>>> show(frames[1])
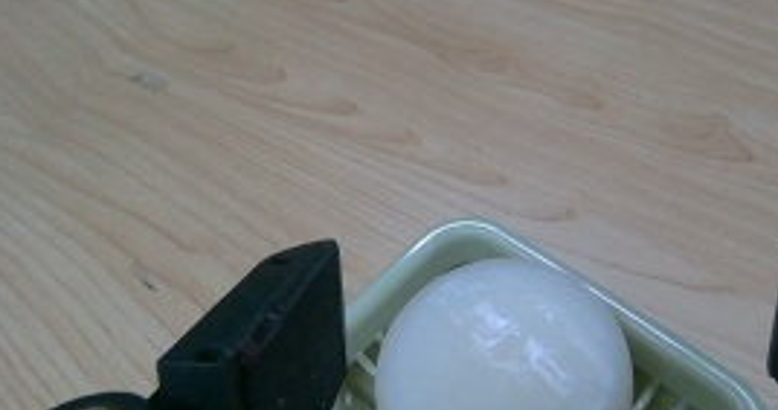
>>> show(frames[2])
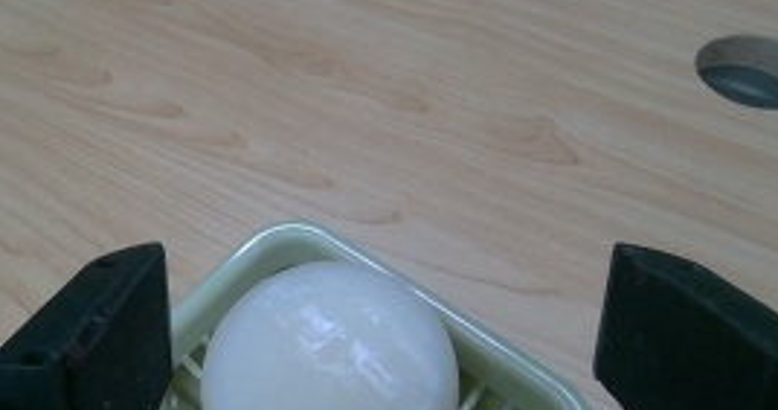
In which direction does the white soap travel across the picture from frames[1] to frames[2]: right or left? Left
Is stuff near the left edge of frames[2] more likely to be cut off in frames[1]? No
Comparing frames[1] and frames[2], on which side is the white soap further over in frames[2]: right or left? Left
